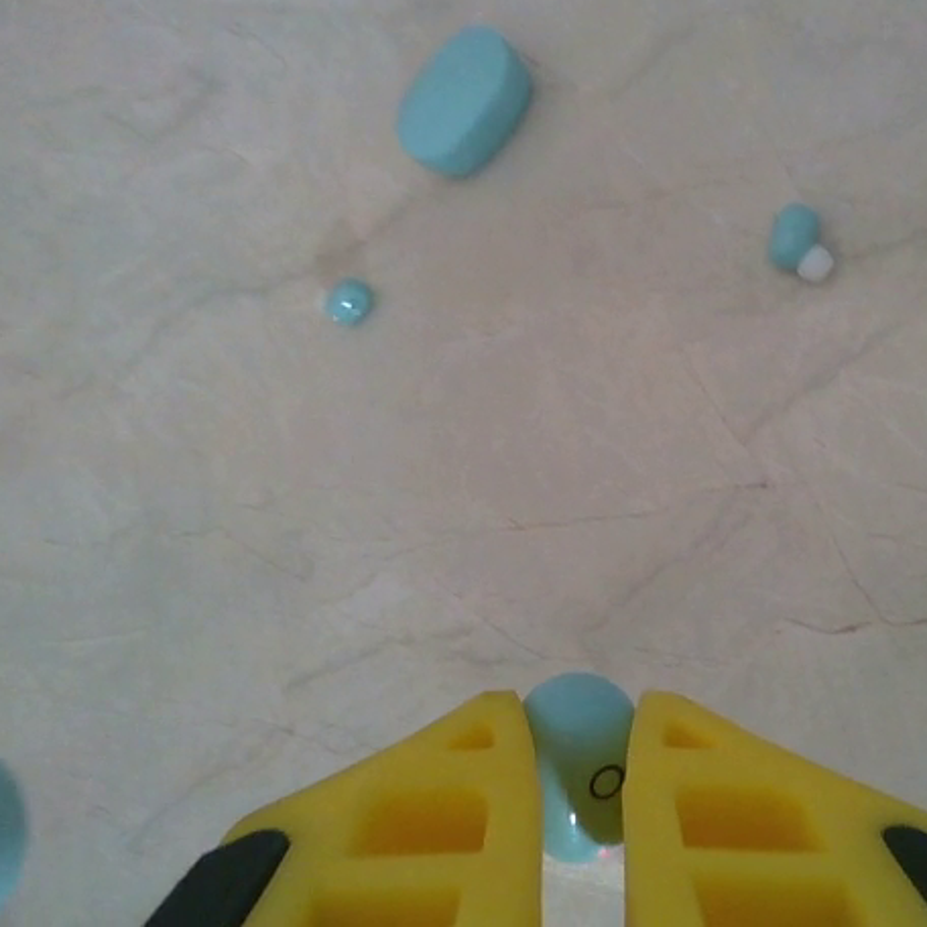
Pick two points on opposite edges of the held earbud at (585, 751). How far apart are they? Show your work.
Real span ≈ 1.9 cm
Opposite edges: (574, 674), (599, 849)
Apparent span = √((599 - 574)² + (849 - 674)²) = 177 px
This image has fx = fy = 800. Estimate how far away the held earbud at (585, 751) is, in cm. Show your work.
Depth = focal length × real span / apparent span = 800 × 1.9 / 177 = 8.6 cm
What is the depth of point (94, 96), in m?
0.466
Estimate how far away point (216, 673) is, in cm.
37.7
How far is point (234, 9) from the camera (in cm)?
41.9
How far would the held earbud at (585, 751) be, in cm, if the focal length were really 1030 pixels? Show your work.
Depth = focal length × real span / apparent span = 1030 × 1.9 / 177 = 11.1 cm
